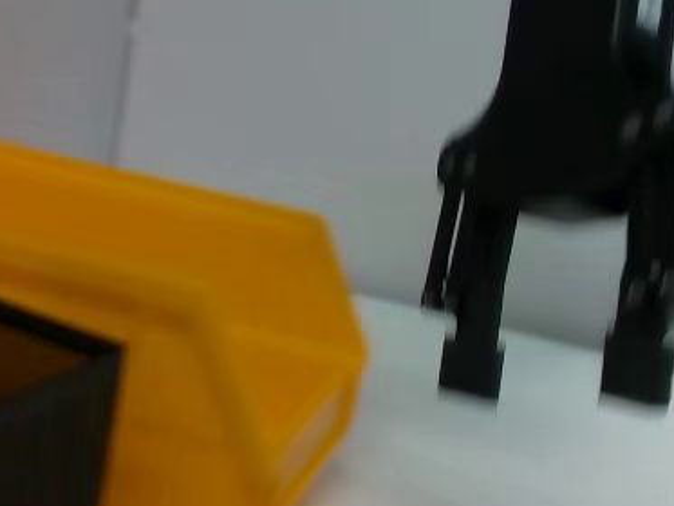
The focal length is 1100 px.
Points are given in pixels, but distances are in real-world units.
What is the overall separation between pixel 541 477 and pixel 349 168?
1.071ft

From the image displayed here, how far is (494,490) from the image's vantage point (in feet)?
1.76

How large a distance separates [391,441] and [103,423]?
24.9 cm

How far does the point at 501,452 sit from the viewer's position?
1.902ft

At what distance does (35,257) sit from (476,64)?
1.498ft

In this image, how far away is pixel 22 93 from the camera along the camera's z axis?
0.71 meters

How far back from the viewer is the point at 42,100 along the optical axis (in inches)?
29.04

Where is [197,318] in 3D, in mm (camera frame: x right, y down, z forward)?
(-48, 23, 383)

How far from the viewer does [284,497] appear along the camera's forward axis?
1.387 feet

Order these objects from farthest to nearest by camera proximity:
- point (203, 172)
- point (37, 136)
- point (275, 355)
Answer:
point (203, 172) → point (37, 136) → point (275, 355)

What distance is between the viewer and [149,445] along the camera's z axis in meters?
0.41

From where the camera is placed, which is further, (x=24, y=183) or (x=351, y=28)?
(x=351, y=28)

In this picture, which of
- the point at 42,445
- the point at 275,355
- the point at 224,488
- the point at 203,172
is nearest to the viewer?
the point at 42,445

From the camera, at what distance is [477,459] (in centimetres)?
56.8

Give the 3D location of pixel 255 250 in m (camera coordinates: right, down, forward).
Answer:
(-0.038, -0.001, 0.510)

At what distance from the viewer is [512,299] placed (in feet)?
2.66

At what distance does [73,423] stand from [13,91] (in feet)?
1.38

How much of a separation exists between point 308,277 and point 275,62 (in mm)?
341

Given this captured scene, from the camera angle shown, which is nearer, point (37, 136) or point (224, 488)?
point (224, 488)

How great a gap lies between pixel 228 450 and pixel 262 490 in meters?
0.02

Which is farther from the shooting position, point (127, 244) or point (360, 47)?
point (360, 47)

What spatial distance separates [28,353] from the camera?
0.36m

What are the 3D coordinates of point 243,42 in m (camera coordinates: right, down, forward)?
(-0.069, -0.156, 0.814)
